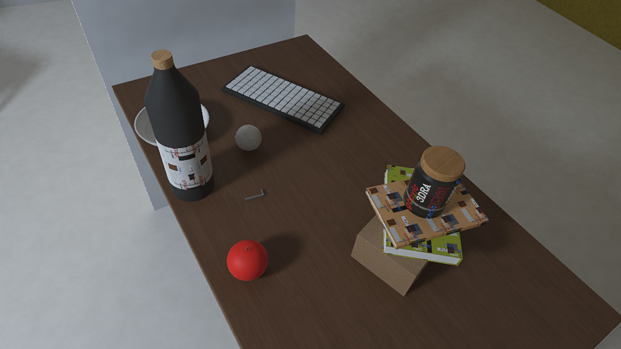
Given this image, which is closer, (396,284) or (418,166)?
(418,166)

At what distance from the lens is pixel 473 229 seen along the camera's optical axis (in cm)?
79.9

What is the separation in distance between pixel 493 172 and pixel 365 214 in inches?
50.82

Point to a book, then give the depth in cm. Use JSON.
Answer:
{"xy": [416, 226], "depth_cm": 65.5}

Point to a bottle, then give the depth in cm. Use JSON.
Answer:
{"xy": [179, 129], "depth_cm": 64.5}

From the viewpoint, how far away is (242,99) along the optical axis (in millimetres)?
1006

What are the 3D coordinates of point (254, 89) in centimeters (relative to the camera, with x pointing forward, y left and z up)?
(101.8, 14.8, 22.3)

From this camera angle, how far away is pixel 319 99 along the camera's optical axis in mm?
1015

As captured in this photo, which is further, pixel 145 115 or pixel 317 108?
pixel 317 108

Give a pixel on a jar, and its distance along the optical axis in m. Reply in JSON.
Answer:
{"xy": [434, 181], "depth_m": 0.595}

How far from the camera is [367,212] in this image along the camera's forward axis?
0.808 metres

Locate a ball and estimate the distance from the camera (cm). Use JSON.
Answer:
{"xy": [248, 138], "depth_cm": 85.3}

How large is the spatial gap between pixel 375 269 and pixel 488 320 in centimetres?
21.0

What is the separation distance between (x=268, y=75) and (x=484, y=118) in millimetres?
1494

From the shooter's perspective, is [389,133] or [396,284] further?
[389,133]

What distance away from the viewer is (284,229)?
765mm

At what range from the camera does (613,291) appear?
1484 mm

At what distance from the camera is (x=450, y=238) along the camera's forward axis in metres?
0.657

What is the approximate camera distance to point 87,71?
2120 millimetres

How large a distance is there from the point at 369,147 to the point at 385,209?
288mm

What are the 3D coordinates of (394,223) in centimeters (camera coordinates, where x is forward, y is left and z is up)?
(65.6, -14.2, -8.3)
